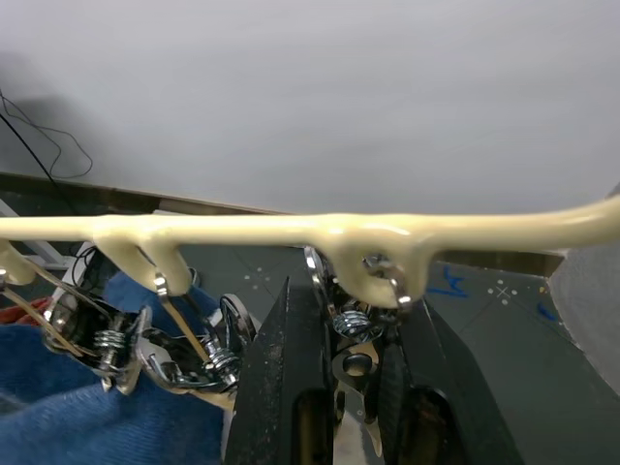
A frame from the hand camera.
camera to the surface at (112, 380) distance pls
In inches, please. ~4.4 inches
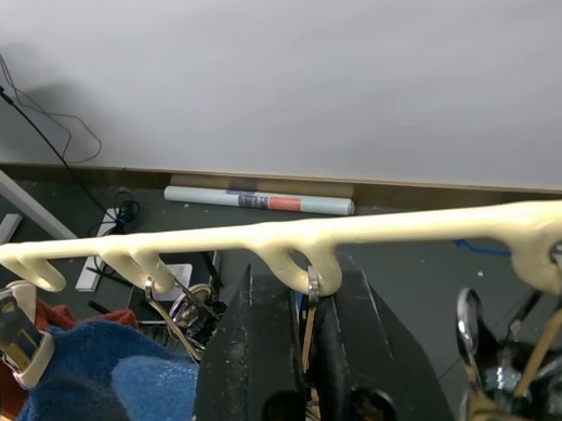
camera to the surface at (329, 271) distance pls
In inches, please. ~2.9 inches
